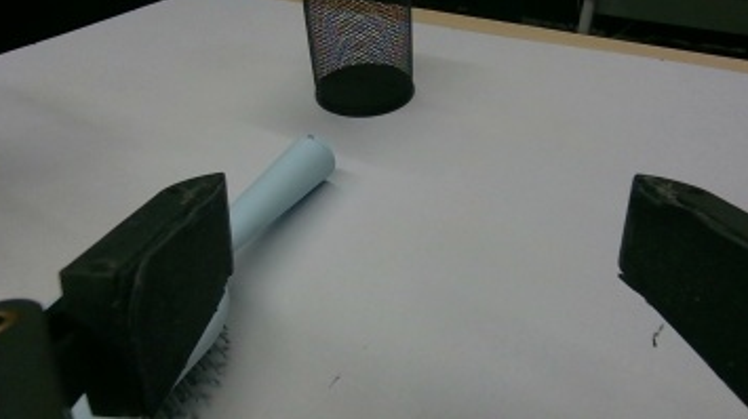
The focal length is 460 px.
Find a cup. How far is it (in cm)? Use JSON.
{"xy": [371, 38], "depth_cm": 32.1}
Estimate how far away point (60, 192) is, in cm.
29.7
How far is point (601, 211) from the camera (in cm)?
26.1
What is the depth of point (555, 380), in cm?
18.6
